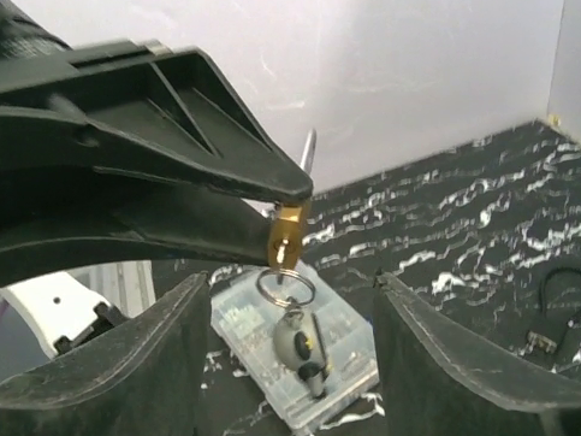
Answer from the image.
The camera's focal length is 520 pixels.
farther from viewpoint the point at 426,135 vs the padlock at pixel 288,237:
point at 426,135
larger camera distance the point at 374,113 or the point at 110,142:
point at 374,113
the point at 55,323 rearward offset from the point at 113,243 (mm):
264
the point at 468,227 camera depth (mm):
729
the point at 113,243–the padlock at pixel 288,237 distance (mm):
71
the point at 440,275 camera range (mm):
667
